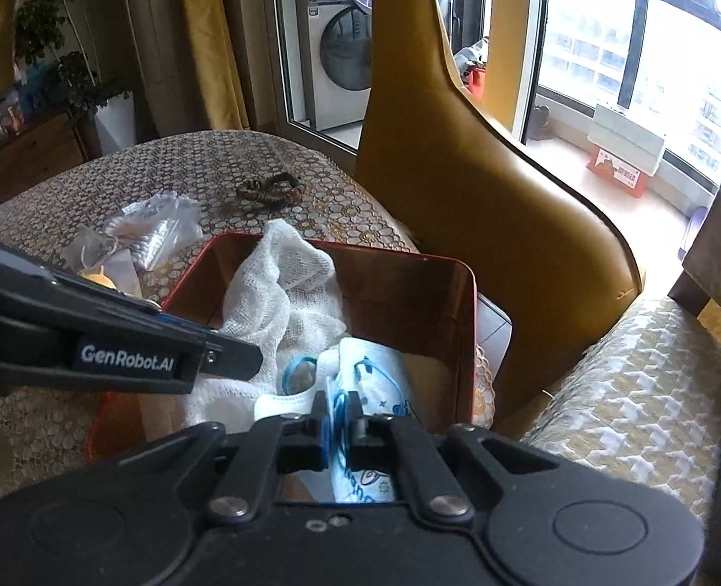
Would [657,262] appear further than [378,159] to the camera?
Yes

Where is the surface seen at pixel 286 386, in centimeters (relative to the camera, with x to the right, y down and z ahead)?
(-3.4, 4.3, 16.7)

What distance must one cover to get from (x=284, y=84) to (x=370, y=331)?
4.810ft

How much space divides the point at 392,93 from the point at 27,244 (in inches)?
26.05

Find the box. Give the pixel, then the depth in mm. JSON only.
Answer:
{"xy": [469, 322], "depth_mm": 198}

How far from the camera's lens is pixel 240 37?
3.984ft

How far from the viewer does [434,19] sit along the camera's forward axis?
0.52m

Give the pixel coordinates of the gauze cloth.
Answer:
(274, 292)

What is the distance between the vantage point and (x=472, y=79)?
1.86 m

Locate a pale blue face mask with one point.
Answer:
[374,372]

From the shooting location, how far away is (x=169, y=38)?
3.810 feet

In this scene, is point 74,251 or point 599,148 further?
point 599,148

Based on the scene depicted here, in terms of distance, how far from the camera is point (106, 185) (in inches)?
17.81

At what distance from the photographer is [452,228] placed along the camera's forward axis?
610mm

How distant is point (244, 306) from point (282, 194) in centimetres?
24.0

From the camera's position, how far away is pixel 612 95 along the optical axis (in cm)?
151.5

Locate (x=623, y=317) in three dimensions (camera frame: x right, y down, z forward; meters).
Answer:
(0.331, 0.026, 0.382)

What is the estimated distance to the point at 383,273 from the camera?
9.28 inches

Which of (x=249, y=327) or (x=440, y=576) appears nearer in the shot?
(x=440, y=576)

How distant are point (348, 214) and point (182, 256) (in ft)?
0.55
